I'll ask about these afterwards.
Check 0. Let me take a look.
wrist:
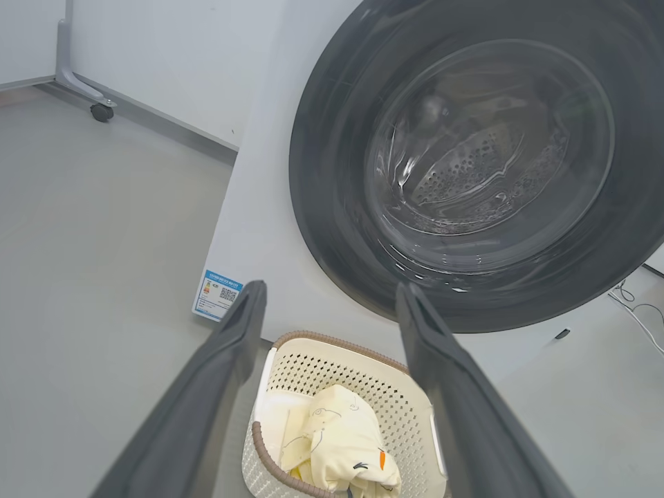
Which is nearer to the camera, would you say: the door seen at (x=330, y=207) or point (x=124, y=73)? Closer: the door seen at (x=330, y=207)
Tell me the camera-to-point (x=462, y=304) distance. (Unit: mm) 487 mm from the camera.
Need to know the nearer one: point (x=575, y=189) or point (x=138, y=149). Point (x=575, y=189) is closest.
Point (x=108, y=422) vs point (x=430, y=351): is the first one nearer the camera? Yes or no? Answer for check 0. no
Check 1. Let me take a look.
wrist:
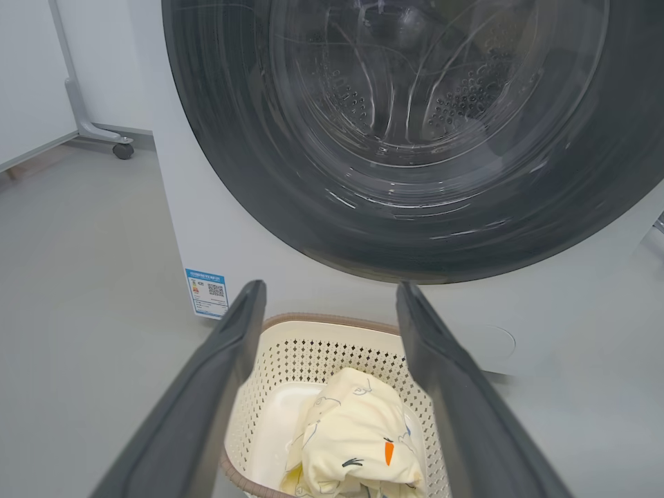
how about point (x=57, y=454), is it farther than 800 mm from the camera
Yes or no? no
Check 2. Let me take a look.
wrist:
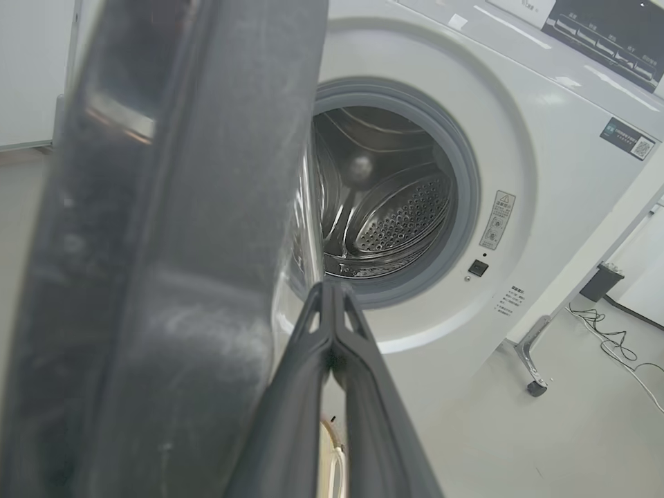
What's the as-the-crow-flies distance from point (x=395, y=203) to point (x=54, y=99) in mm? I get 1175 mm.
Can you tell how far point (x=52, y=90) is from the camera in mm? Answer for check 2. 998 mm from the camera.
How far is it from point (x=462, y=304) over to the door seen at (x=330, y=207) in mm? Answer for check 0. Close to 237 mm.
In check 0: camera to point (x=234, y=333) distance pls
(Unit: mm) 90 mm or so.
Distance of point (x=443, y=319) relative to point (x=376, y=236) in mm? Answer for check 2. Approximately 161 mm.
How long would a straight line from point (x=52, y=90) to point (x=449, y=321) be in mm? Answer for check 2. Close to 1301 mm.
